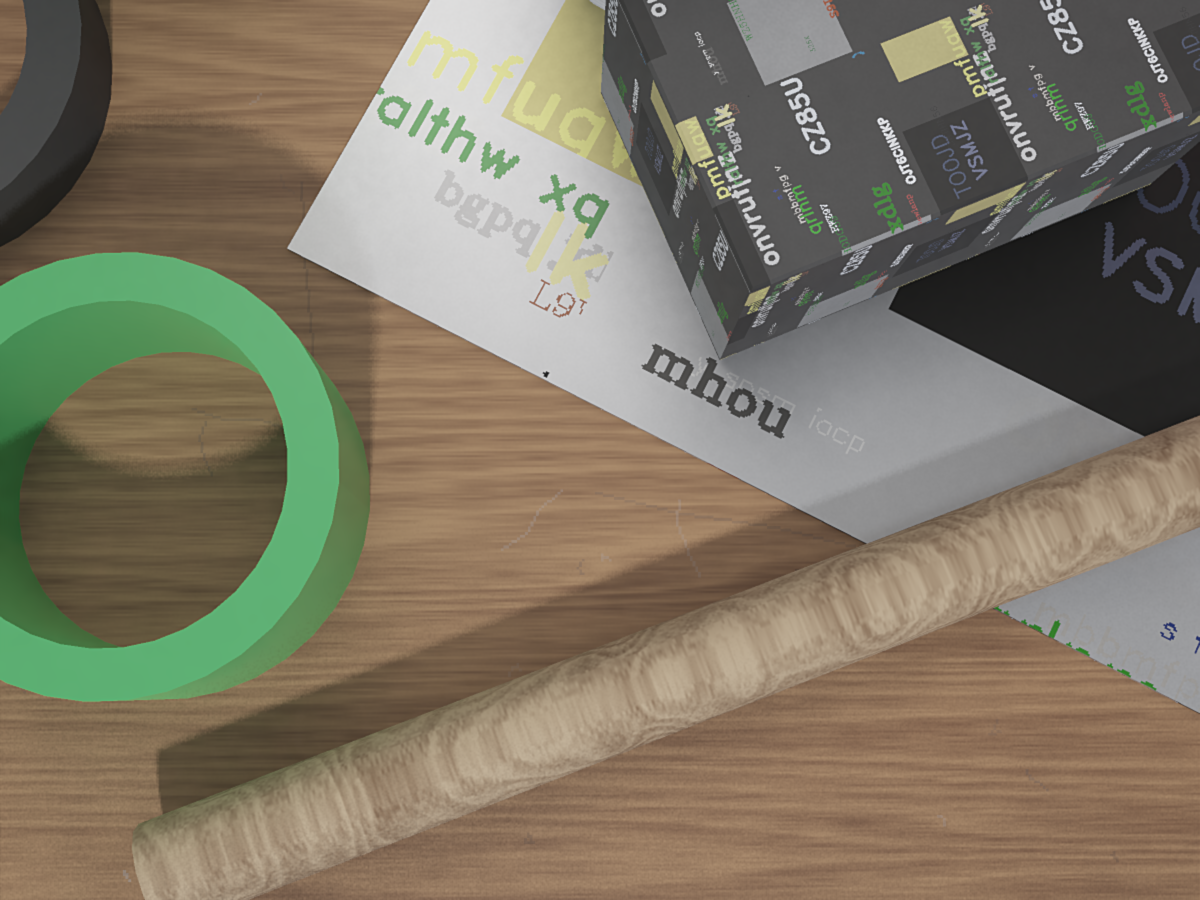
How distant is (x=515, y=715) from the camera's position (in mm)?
318

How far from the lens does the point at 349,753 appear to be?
0.321m

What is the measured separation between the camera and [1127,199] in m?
0.368

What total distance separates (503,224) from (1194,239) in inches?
7.07

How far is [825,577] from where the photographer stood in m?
0.328

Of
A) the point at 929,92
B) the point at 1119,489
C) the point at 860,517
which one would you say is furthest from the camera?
the point at 860,517

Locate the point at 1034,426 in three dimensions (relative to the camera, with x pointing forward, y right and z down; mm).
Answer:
(357, 110, -6)

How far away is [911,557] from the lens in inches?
12.87

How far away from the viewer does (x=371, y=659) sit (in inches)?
13.61

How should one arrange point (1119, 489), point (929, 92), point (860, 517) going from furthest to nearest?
point (860, 517) → point (1119, 489) → point (929, 92)

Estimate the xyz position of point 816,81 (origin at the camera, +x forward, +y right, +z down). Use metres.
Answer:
(0.304, 0.047, -0.079)

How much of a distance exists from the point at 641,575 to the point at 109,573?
0.431 ft

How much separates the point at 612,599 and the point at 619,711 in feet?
0.125

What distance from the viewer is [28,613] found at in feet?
1.048

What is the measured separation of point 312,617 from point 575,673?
63mm

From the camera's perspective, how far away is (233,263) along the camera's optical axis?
14.23 inches

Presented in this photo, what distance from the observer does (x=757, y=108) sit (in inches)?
11.90

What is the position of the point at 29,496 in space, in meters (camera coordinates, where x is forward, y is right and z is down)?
(0.350, -0.142, 0.012)

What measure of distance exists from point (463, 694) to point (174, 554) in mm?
80

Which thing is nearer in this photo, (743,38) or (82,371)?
(743,38)

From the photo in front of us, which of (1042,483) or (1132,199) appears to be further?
(1132,199)

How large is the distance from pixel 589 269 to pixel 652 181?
28 mm

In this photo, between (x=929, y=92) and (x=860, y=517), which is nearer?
(x=929, y=92)
